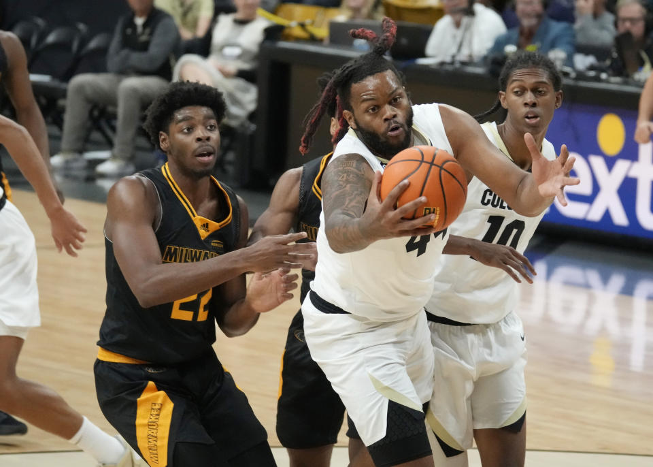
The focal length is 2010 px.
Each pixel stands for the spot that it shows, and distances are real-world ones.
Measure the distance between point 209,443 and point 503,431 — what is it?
1.15m

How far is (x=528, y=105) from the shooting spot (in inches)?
285

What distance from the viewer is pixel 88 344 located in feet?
37.9

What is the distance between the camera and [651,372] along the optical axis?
37.4 ft

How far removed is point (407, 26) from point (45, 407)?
11.5 m

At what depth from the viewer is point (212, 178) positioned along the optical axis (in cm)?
735

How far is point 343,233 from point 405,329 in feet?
3.10

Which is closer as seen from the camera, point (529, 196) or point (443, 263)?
point (529, 196)

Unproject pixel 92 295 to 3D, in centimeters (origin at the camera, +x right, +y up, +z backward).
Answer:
(-156, -41, -1338)

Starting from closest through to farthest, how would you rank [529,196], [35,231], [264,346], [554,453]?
[529,196], [554,453], [264,346], [35,231]

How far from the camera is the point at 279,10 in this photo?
22.7m

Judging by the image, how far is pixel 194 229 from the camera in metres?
6.98

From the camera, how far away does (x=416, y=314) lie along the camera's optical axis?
6.45 meters

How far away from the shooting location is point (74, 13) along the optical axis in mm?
28166

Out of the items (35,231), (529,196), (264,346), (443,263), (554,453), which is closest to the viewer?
(529,196)

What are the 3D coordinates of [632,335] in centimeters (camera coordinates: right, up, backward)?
(192, -64, -1258)

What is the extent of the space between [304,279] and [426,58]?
11.4 m

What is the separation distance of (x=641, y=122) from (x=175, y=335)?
5.93m

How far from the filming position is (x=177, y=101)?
7.16 meters

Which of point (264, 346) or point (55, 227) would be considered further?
point (264, 346)

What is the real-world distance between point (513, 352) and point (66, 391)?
11.5 feet

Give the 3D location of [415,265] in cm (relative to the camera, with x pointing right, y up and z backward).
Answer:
(27, -10, -613)

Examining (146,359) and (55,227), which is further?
(55,227)
